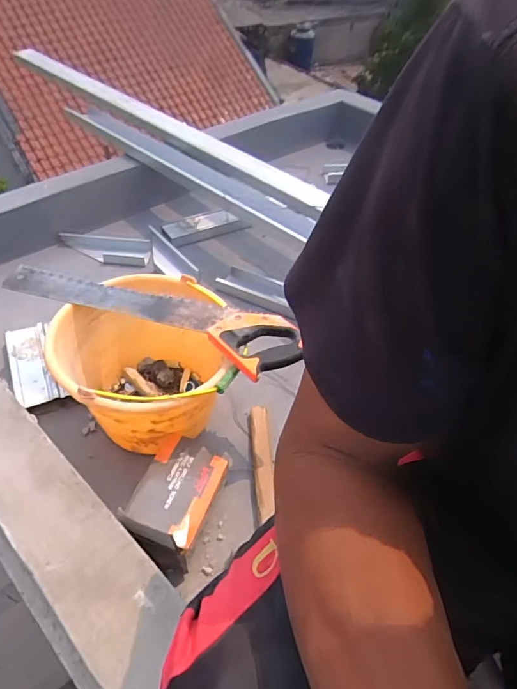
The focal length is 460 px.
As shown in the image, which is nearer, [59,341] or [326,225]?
[326,225]

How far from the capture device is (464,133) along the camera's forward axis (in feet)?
0.573

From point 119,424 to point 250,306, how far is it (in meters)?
0.501

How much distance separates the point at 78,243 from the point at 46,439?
0.799m

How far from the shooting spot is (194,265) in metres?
1.212

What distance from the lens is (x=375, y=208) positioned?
226 millimetres

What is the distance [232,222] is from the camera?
4.312ft

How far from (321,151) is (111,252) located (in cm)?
100.0

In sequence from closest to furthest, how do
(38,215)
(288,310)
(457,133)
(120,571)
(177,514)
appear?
(457,133)
(120,571)
(177,514)
(288,310)
(38,215)

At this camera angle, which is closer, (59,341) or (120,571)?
(120,571)

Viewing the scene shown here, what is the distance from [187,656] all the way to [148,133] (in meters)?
1.405

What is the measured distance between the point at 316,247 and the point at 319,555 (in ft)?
0.575

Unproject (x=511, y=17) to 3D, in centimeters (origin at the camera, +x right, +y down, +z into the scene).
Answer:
(8.4, -10.8, 16.0)

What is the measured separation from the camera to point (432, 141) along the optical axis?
0.188 meters

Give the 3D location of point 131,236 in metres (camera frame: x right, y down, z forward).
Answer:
(-0.343, -0.291, 1.249)

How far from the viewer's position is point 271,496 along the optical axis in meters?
0.741

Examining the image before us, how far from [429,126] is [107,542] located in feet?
1.651

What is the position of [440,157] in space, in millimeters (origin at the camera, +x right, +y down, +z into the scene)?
(70, -72, 184)

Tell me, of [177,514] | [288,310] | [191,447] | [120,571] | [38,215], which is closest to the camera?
[120,571]

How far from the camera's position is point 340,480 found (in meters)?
0.253

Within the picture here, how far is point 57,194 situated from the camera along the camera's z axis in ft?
3.962

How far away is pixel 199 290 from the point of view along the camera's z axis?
83.3cm
